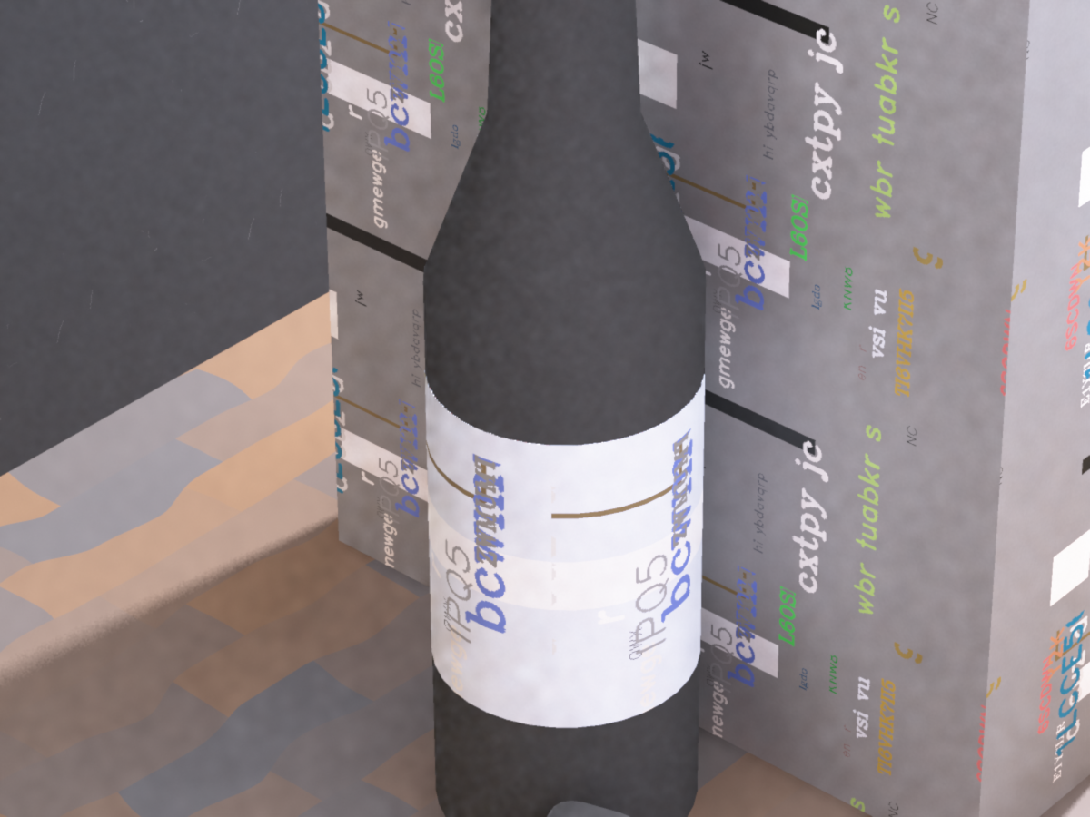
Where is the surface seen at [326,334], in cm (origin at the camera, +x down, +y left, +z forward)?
(-1.9, 5.7, 119.2)

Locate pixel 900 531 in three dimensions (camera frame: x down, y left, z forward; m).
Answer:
(0.027, -0.077, 0.977)

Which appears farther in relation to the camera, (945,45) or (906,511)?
(906,511)

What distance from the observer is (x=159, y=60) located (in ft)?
3.683

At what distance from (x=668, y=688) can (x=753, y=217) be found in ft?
0.356

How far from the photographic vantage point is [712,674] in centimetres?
104.1

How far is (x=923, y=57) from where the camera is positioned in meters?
0.911

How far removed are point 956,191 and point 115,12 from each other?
0.878ft

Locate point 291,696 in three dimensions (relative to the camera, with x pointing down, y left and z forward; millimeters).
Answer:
(68, 60, 1064)

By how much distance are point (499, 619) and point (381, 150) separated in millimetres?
124

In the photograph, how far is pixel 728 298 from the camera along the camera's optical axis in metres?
0.981

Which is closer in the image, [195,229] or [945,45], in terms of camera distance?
[945,45]

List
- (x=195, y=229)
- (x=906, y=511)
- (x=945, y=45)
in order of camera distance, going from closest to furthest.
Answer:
(x=945, y=45) < (x=906, y=511) < (x=195, y=229)

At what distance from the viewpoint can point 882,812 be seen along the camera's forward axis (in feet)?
3.354

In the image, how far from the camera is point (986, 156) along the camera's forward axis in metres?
0.911

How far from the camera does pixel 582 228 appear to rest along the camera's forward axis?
3.045ft

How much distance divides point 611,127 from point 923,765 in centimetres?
17.4

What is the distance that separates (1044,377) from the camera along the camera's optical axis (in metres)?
0.948

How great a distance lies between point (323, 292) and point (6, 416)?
112 mm

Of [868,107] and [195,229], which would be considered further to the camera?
[195,229]

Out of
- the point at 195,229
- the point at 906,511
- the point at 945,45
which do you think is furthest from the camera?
the point at 195,229

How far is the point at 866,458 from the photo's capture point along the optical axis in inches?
38.35

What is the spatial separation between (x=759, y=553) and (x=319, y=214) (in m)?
0.227
